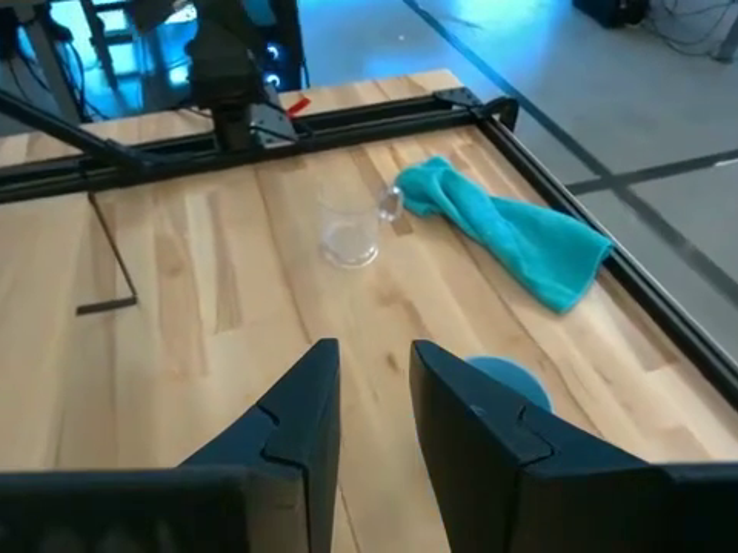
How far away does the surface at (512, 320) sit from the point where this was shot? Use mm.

530

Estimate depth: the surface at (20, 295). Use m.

0.341

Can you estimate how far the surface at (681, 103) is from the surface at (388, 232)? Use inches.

99.2

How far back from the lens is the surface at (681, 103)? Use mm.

2489

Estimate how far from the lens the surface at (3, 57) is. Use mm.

2234

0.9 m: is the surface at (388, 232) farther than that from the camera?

No

